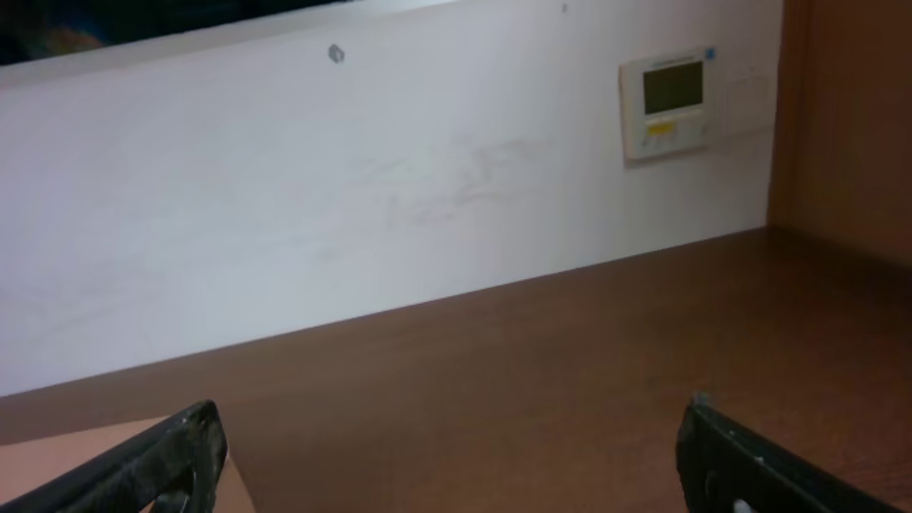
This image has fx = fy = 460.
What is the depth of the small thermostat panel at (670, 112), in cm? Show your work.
Real size ~ 12.9 cm
Edge pixels: (666, 54), (673, 152)
Size in the image = sqrt((673 - 666)**2 + (152 - 54)**2) = 98 px
Distance = focal length * real size / size in the image = 460 * 12.9 / 98 = 60.6 cm
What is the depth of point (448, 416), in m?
0.419
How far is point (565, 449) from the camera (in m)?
0.357
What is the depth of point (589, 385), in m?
0.425
